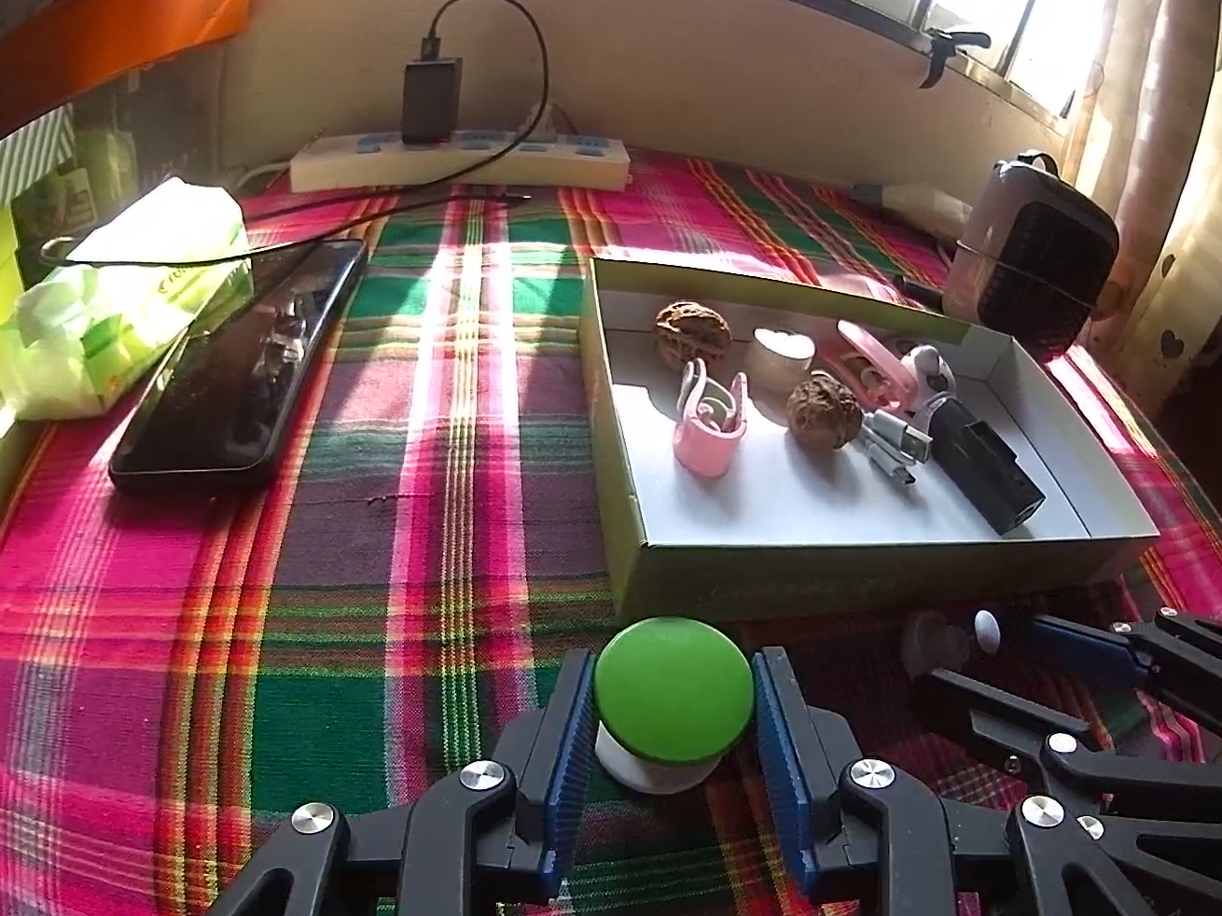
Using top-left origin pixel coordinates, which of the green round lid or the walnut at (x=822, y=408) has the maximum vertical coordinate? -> the green round lid
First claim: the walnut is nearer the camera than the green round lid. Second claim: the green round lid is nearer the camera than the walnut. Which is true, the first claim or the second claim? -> the second claim
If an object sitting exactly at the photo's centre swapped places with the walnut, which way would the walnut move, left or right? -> left
